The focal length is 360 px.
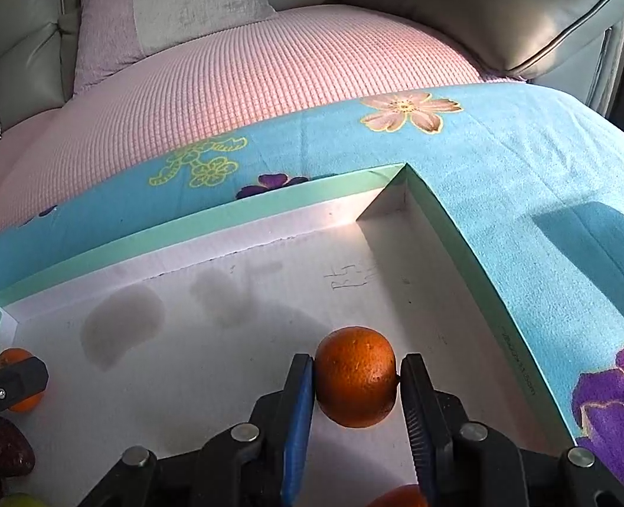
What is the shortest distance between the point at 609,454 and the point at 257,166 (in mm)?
264

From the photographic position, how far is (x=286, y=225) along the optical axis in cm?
19.4

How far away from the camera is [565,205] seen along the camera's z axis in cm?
17.8

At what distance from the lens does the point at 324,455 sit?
0.12 metres

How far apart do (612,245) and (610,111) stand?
0.84 meters

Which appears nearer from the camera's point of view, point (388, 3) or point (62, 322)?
point (62, 322)

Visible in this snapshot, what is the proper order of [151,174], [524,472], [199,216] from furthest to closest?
[151,174] > [199,216] > [524,472]

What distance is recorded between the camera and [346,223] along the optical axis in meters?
0.20

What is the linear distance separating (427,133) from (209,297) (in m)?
0.19

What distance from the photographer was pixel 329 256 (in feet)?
0.61

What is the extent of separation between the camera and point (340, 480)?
0.11 meters

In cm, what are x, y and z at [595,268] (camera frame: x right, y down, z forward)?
(14.7, 0.6, 14.6)

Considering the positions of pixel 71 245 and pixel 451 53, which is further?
pixel 451 53

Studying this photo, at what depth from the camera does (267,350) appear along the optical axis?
0.512ft

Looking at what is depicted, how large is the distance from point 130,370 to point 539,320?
0.20 meters

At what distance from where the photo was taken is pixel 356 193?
0.19m

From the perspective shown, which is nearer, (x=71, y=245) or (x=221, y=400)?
(x=221, y=400)

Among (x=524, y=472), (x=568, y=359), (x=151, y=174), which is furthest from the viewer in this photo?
(x=151, y=174)

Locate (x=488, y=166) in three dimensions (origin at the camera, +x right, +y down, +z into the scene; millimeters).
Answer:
(114, -58, 212)

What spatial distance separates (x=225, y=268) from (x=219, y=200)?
0.195 feet

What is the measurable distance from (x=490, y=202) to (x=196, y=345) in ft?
0.58

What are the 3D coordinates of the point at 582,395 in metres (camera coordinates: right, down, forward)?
(0.110, 0.058, 0.110)

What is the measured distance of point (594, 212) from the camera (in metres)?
0.17
